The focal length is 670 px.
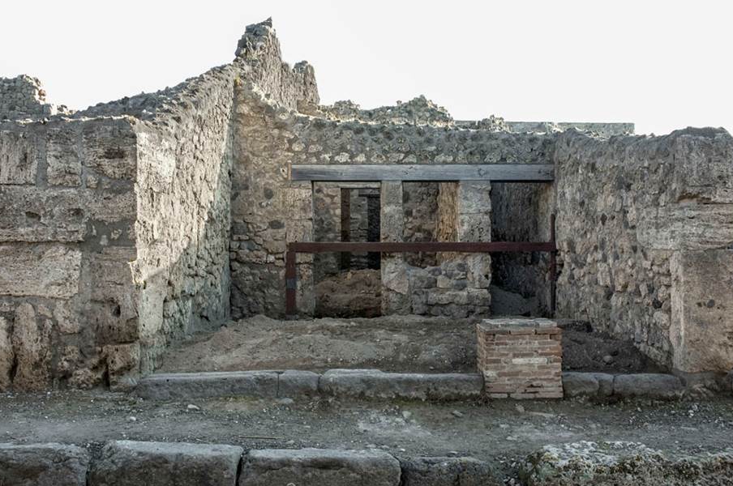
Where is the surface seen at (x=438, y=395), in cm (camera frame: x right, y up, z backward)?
(63, -134, -584)

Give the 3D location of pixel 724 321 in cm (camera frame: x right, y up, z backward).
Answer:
(318, -70, -593)

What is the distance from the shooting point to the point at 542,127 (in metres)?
20.6

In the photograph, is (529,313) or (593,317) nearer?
(593,317)

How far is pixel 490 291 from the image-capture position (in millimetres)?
10907

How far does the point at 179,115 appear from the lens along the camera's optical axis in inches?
278

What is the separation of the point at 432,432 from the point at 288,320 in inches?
171

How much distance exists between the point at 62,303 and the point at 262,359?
6.21 feet

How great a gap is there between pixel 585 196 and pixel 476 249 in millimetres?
1725

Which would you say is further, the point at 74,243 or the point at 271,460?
the point at 74,243

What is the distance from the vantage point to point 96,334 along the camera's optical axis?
583 centimetres

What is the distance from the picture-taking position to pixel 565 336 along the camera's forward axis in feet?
23.8

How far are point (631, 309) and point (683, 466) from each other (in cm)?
265

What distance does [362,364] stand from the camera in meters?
6.45

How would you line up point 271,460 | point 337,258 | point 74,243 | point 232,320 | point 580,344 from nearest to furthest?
point 271,460 → point 74,243 → point 580,344 → point 232,320 → point 337,258

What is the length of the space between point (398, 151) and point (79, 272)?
4.96m

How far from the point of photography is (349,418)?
5418 mm

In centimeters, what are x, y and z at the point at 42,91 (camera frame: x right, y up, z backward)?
(-718, 337, -1472)

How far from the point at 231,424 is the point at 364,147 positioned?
17.1ft

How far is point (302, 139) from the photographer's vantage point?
940cm

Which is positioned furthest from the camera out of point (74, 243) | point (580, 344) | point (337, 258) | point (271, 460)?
point (337, 258)

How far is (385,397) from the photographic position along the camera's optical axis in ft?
19.1

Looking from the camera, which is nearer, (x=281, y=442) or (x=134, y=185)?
(x=281, y=442)
